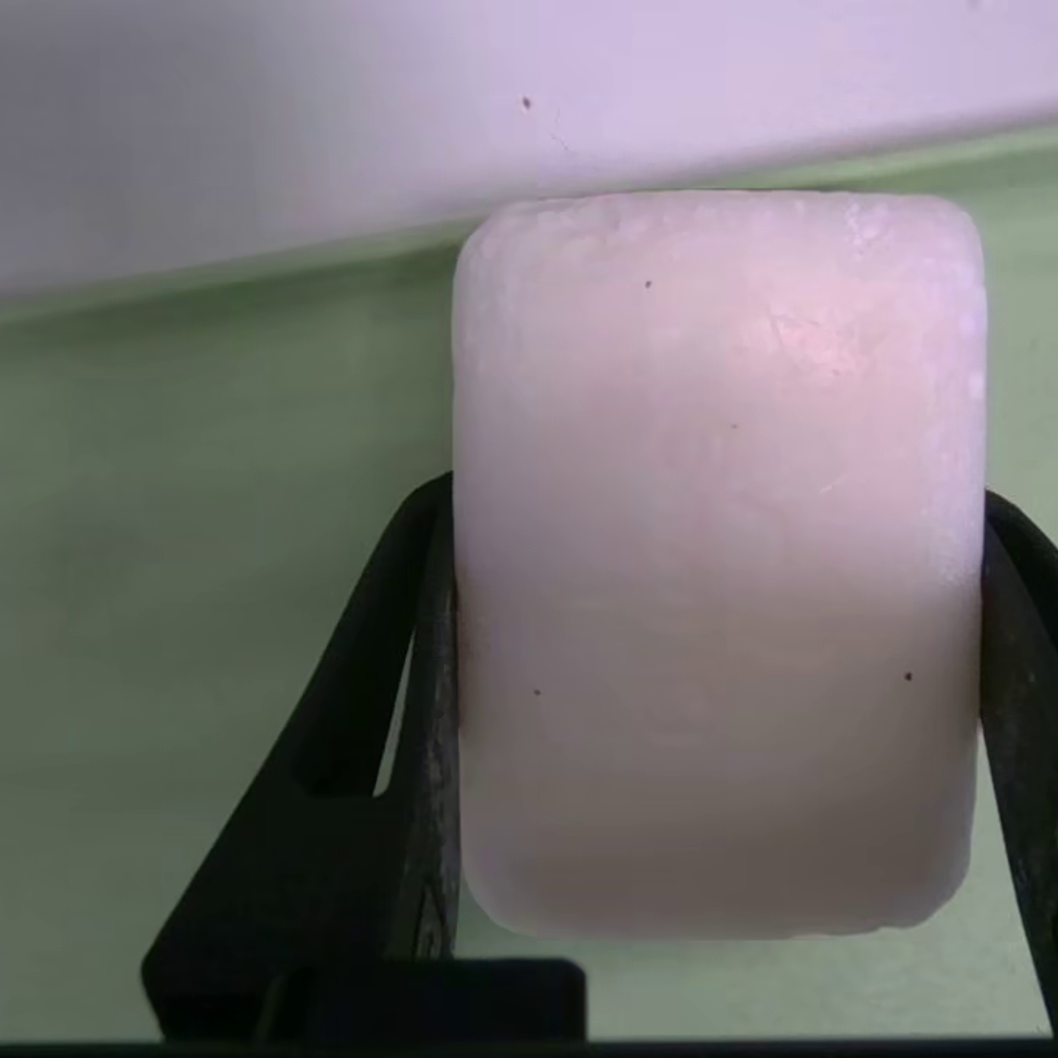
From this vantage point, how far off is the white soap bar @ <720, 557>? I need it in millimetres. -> 113 mm.
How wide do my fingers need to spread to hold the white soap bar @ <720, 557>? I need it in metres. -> 0.064 m.
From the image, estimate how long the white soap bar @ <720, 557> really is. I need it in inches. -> 3.6 in.
